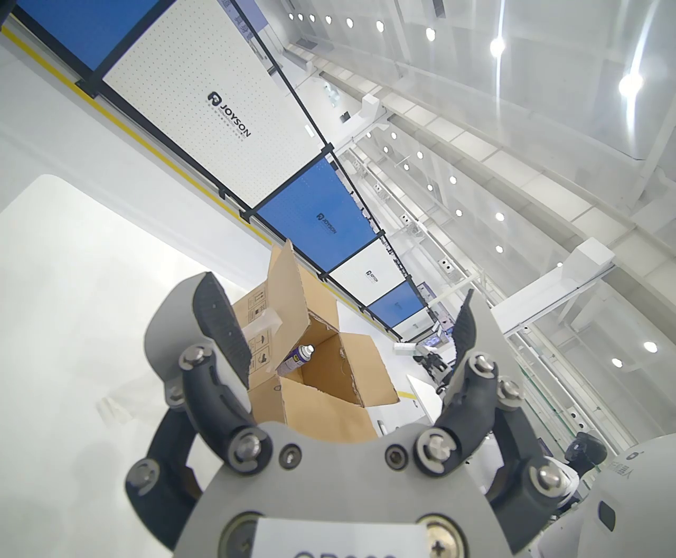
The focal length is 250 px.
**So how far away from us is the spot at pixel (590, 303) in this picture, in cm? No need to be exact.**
Estimated at 717 cm.

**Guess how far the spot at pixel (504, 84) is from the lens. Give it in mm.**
That's 7002 mm.

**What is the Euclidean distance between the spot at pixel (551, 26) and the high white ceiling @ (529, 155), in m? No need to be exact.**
Approximately 3.31 m.

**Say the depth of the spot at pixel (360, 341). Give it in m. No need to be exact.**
Estimated at 0.78 m.

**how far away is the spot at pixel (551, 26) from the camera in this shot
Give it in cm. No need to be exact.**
Around 519 cm.

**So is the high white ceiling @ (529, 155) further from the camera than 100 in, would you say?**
Yes

